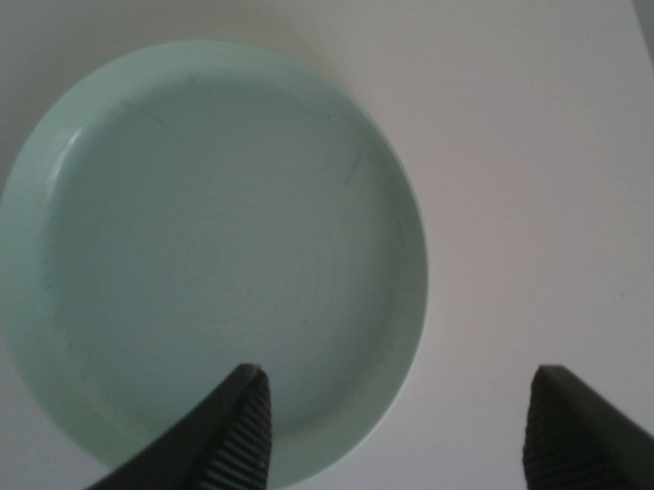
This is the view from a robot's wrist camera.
Say the depth of the mint bowl located at x=207, y=258. I need it in inches. A rough figure will do. Return JSON. Answer: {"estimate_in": 11}
What's the camera depth reading for the point at x=69, y=412, in inches? A rough figure will do. Return JSON. Answer: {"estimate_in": 11}
Which is closest to the camera between the point at x=596, y=90 and the point at x=149, y=314? Return JSON. Answer: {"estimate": "point at x=596, y=90"}
Between the point at x=624, y=448 and the point at x=441, y=420, which is further from where the shot was taken? Return JSON. Answer: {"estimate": "point at x=441, y=420"}
Estimate how far from the lens the point at x=238, y=331 is. I need it in inches. A rough figure will do. Return JSON. Answer: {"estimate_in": 11}
Give the 3D distance separating the mint bowl located at x=207, y=258 and the point at x=69, y=412. I need it in inches. A rough figure will do. Return JSON. Answer: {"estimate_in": 4}
Can you tell how far the point at x=642, y=136 is from the camera, in inches? A rough figure will do. Return JSON. Answer: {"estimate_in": 10}
Distance, the point at x=149, y=314 to the point at x=596, y=90, in inches? A rough figure will do. Return JSON. Answer: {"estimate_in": 9}
